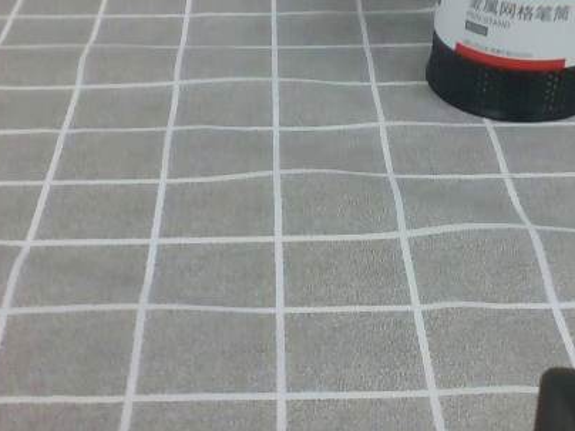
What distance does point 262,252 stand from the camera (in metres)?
0.317

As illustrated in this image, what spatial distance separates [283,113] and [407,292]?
0.130 m

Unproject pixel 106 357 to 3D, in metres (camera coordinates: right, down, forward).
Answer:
(-0.060, 0.047, 0.283)

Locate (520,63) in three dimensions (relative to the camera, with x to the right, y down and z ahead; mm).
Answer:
(95, -62, 357)

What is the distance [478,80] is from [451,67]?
0.015 m

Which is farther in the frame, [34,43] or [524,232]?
[34,43]

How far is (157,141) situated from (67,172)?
0.135 feet

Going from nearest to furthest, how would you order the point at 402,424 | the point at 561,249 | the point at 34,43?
the point at 402,424
the point at 561,249
the point at 34,43

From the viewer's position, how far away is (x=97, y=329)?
0.965 ft

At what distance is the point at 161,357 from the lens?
28.0 centimetres

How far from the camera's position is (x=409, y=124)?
0.376m

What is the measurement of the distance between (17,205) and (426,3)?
0.240 meters

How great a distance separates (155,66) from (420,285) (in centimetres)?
20.5

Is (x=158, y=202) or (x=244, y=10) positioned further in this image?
(x=244, y=10)

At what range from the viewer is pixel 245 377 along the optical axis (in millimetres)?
271

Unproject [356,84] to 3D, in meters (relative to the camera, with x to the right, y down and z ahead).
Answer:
(0.032, -0.061, 0.406)

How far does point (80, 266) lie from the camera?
0.321 meters

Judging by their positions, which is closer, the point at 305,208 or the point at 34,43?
the point at 305,208

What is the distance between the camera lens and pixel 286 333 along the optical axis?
284 millimetres

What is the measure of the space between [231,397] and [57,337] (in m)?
0.068

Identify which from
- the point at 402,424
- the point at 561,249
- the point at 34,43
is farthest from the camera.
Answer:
the point at 34,43

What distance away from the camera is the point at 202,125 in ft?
1.278

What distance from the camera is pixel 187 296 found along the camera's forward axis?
302 mm
